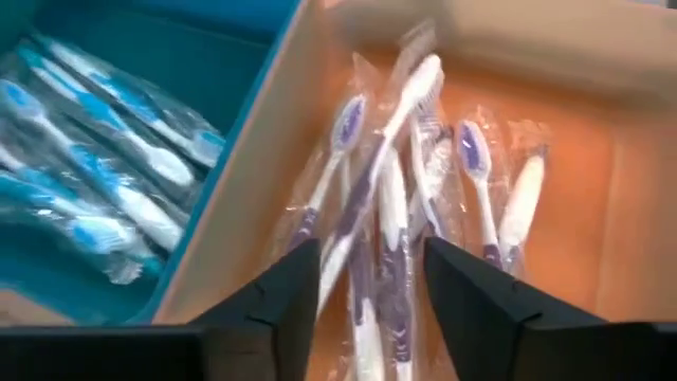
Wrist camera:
closer to camera (the point at 43,54 vs the point at 654,255):
The point at 654,255.
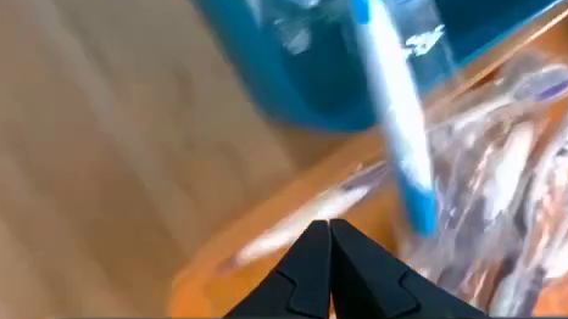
closer to camera (the point at 533,145 vs the point at 139,264):
The point at 139,264.
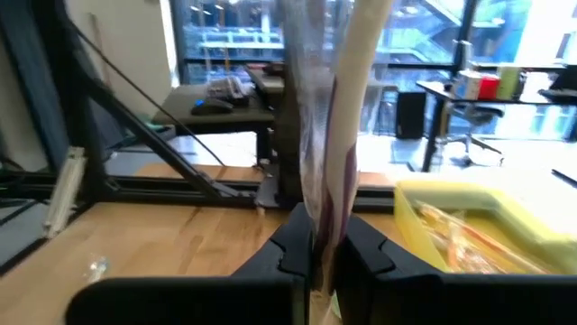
closer to camera (the point at 261,138 vs the point at 514,69):
The point at 261,138.
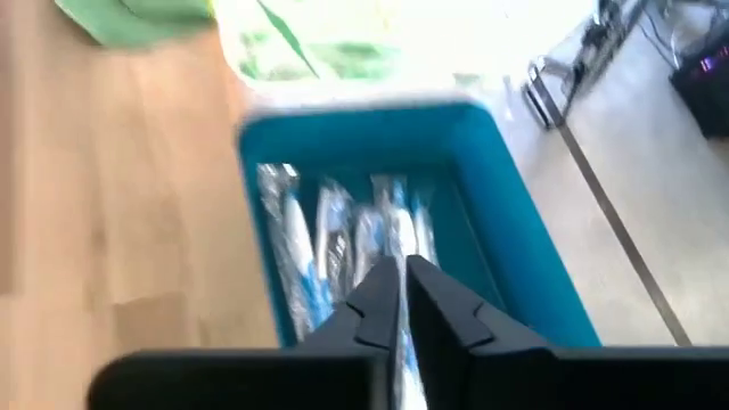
closer to camera (the point at 27,388 vs the point at 627,154):
The point at 27,388.
